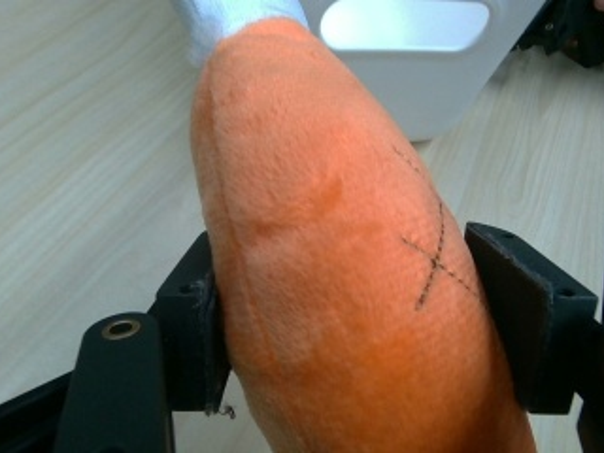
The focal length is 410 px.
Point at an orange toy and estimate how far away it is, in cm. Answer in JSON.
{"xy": [367, 357], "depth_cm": 6.7}
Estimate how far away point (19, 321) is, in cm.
18.9
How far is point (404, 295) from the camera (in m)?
0.070
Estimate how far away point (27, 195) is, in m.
0.220
